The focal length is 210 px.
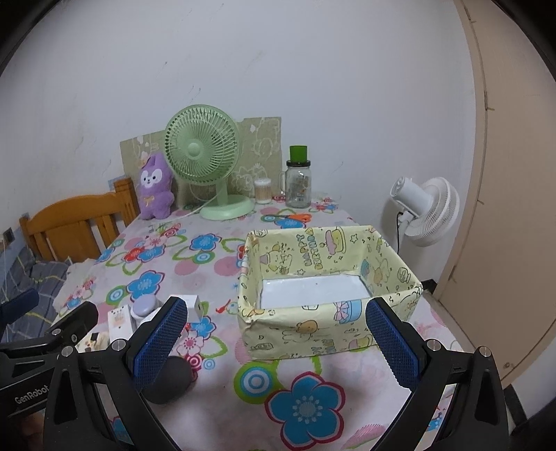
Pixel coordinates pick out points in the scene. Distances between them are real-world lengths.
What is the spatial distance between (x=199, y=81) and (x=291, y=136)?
373mm

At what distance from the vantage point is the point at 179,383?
177 mm

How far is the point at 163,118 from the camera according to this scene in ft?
1.877

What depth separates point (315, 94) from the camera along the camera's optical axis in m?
0.602

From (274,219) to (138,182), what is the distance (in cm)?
53.7

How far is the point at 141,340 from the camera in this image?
66mm

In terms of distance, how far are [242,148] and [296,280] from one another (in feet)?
1.691

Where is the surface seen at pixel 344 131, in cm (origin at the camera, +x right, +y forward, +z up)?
(24.3, 67.3, 38.1)

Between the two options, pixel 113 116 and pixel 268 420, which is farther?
pixel 113 116

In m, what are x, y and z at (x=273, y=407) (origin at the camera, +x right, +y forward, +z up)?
(-0.003, 0.175, -0.180)

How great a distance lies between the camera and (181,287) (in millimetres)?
348

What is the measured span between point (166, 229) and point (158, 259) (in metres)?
0.161

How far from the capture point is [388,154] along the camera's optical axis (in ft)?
2.382

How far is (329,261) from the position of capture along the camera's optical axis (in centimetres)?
33.6

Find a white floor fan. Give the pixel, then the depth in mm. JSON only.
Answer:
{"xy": [424, 208], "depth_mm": 637}

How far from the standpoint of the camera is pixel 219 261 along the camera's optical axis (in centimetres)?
41.7

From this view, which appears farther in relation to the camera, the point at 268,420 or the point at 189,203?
the point at 189,203

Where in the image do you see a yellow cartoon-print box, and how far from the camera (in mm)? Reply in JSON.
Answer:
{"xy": [327, 291], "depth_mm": 320}

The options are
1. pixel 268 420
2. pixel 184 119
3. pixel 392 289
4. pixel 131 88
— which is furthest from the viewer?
pixel 131 88
